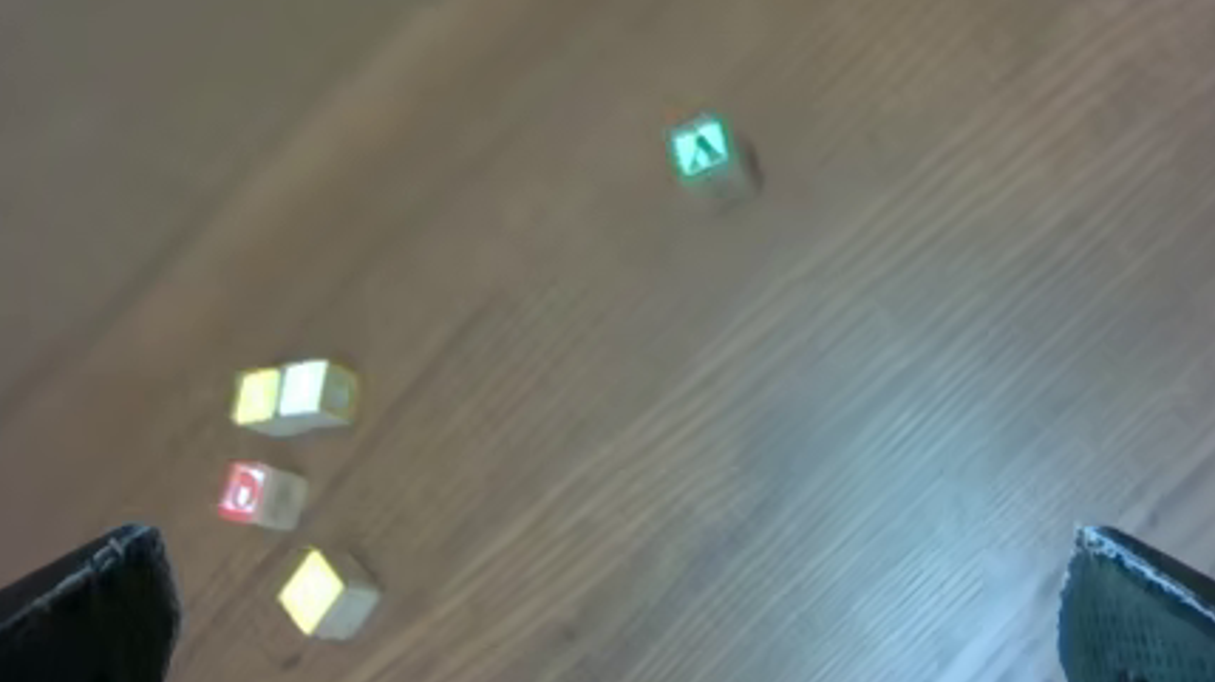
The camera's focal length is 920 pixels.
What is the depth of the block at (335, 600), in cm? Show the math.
Real size ≈ 4.1 cm
Endpoints: (295, 574), (364, 619)
Size in the image = sqrt((364 - 295)^2 + (619 - 574)^2) = 82 px
Distance = focal length * real size / size in the image = 920 * 4.1 / 82 = 46.0 cm
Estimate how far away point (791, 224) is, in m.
0.44
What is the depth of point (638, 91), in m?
0.53
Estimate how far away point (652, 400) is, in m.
0.44
